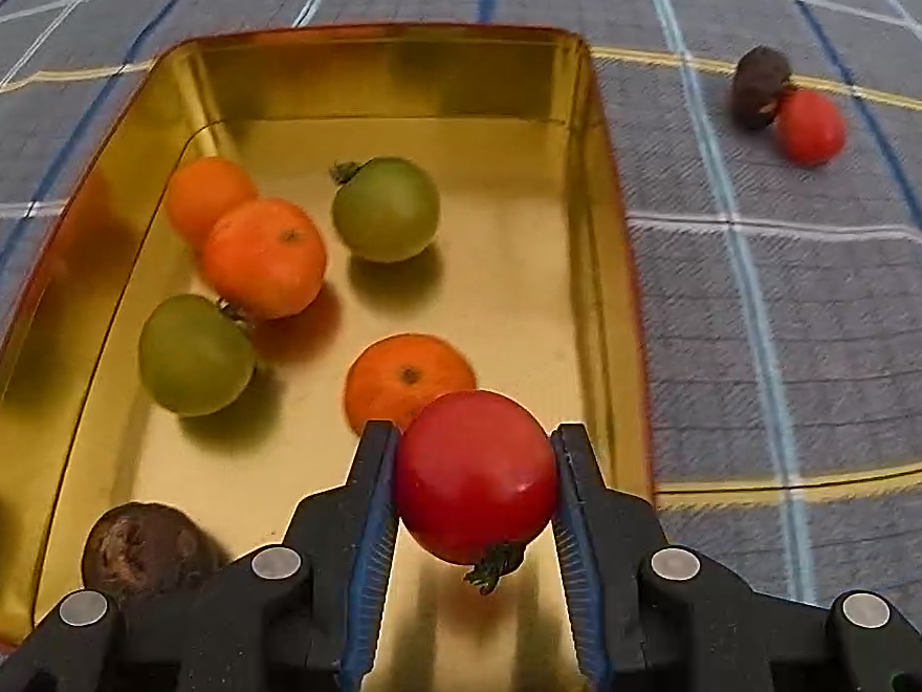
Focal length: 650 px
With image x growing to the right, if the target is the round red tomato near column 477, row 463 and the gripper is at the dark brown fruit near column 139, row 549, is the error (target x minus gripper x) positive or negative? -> Positive.
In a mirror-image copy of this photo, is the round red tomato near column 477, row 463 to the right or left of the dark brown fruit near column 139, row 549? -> Left.
